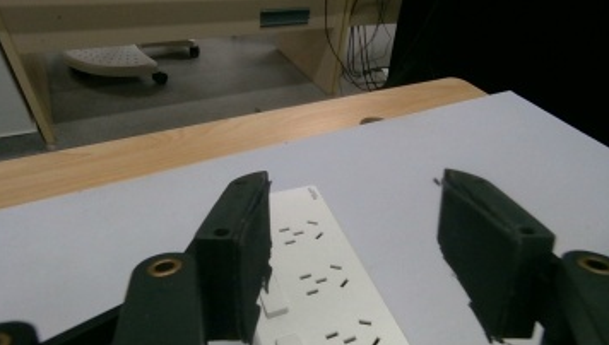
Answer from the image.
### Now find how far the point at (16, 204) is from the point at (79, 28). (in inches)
around 42 inches

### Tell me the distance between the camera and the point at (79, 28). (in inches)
around 47 inches

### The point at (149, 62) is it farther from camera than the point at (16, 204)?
yes

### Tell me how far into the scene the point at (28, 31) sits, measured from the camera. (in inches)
around 45 inches

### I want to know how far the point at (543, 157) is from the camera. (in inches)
around 17 inches

